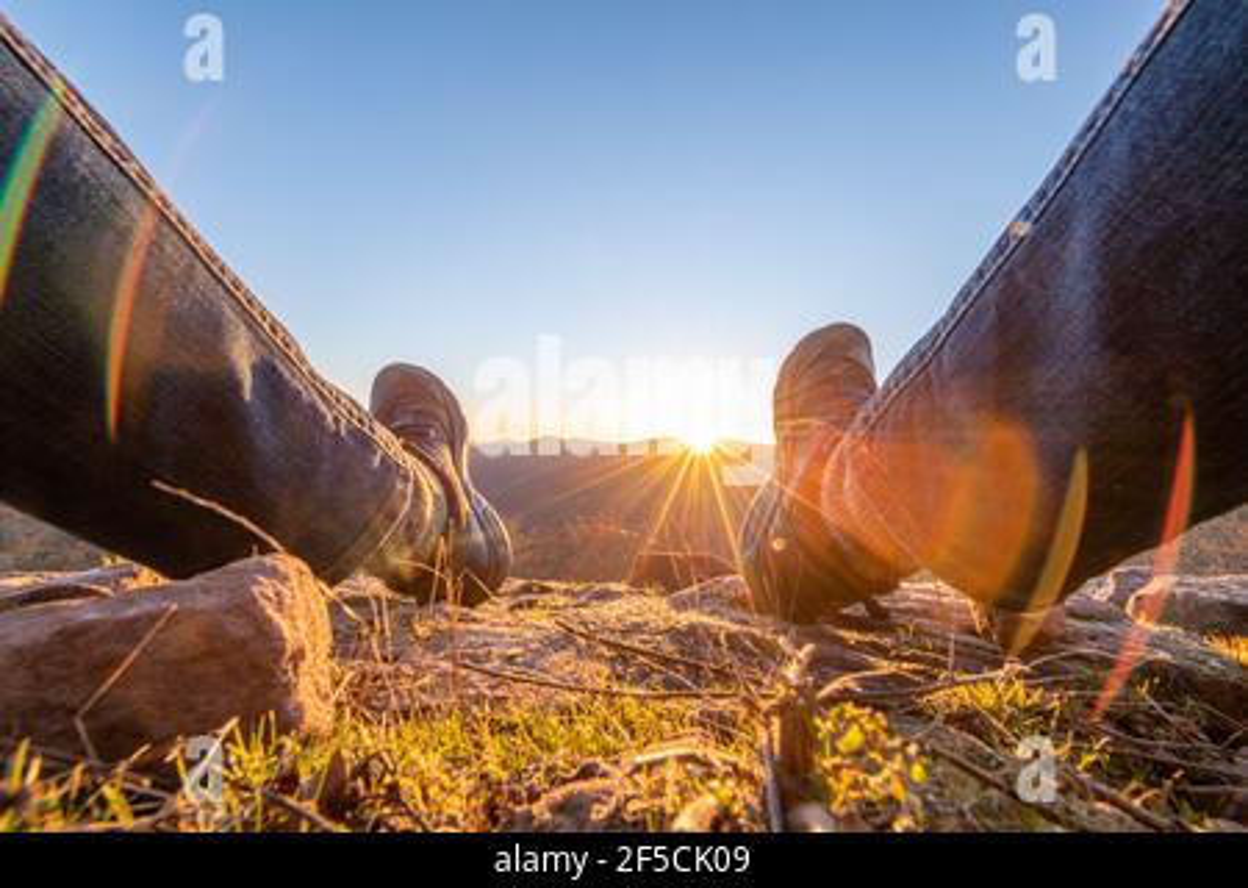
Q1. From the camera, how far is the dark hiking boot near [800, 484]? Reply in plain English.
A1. The dark hiking boot near [800, 484] appears at a camera distance of 52 cm.

